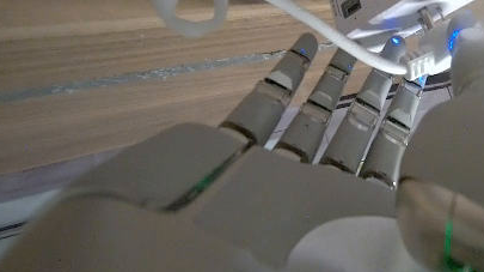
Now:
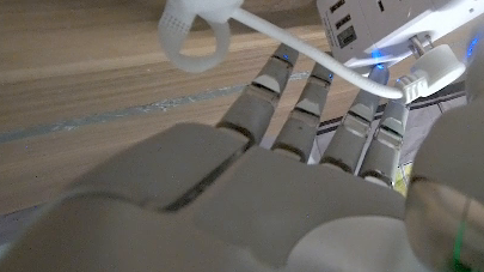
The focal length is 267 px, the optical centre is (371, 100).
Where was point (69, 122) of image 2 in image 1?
[70, 85]
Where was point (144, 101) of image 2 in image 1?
[142, 68]
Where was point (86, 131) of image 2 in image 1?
[88, 95]
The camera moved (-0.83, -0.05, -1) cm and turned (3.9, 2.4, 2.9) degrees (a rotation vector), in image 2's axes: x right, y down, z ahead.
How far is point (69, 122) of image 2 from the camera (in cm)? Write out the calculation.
Match in image 1: (70, 85)
Lens distortion: small
Without the rotation = (70, 85) rotated by (-3.9, -2.4, -2.9) degrees = (43, 119)
Parallax in x = 43 - 69 = -26 px
Pixels from centre = 43 - 371 = -328 px
Depth = (focal length * move right - pixels from centre * move ahead) / parallax = (267 * (-0.83) - (-328) * (-1)) / (-26) = (-221.61 - 328) / (-26) = -549.61 / (-26) = 21.1 cm
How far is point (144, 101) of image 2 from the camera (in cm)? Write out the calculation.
Match in image 1: (142, 68)
Lens distortion: small
Without the rotation = (142, 68) rotated by (-3.9, -2.4, -2.9) degrees = (122, 98)
Parallax in x = 122 - 144 = -22 px
Pixels from centre = 122 - 371 = -249 px
Depth = (focal length * move right - pixels from centre * move ahead) / parallax = (267 * (-0.83) - (-249) * (-1)) / (-22) = (-221.61 - 249) / (-22) = -470.61 / (-22) = 21.4 cm
